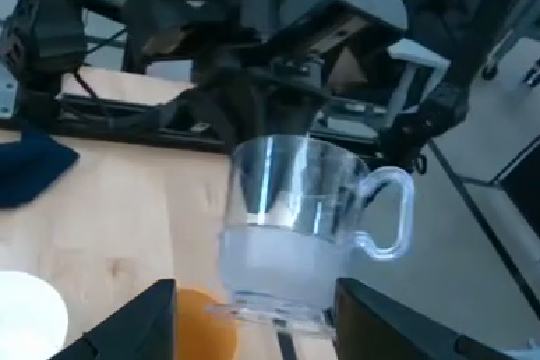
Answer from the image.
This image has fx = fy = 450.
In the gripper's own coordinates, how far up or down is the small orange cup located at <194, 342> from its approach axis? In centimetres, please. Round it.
18 cm down

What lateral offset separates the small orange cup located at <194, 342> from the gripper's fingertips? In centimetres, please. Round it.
3 cm to the left

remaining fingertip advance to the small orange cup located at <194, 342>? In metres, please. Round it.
~0.24 m

